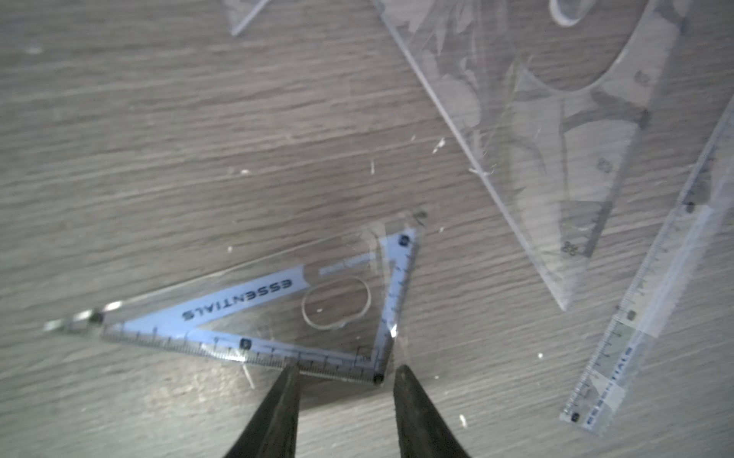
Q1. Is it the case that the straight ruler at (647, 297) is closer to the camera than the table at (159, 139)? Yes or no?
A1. no

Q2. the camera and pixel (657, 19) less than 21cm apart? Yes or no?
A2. yes

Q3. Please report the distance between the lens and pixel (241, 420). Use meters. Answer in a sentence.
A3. The estimated depth of pixel (241, 420) from the camera is 0.097m.

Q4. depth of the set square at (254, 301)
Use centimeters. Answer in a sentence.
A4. From the viewpoint of this photo, the set square at (254, 301) is 9.2cm away.

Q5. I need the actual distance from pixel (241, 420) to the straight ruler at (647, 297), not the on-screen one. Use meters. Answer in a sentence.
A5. The distance separating pixel (241, 420) and the straight ruler at (647, 297) is roughly 0.175m.

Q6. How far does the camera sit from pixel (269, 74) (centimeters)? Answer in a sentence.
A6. Along the camera's viewing axis, pixel (269, 74) is 8.3cm out.

